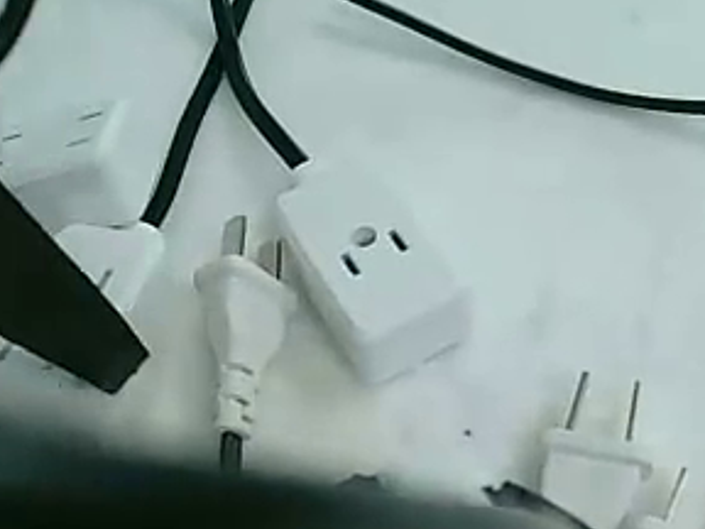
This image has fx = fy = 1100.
What's the z-distance of point 684,437 from the camera?
A) 1.093 meters
B) 0.497 meters
C) 0.226 meters
C
What's the depth to point 566,503?
A) 0.209 meters
B) 0.489 meters
C) 0.320 meters
D) 0.748 meters
A
Quick one: depth of point 294,314?
A) 0.066 meters
B) 0.259 meters
C) 0.514 meters
D) 0.131 meters
B
Taking depth into account, what's the distance between point 294,314 and point 189,133?
A) 0.065 meters
B) 0.037 meters
A
Need the closer of point 170,199 and point 351,287 to the camera.
A) point 170,199
B) point 351,287
B
What distance separates point 189,133 from the camera?
A) 0.149 meters
B) 0.296 meters
B
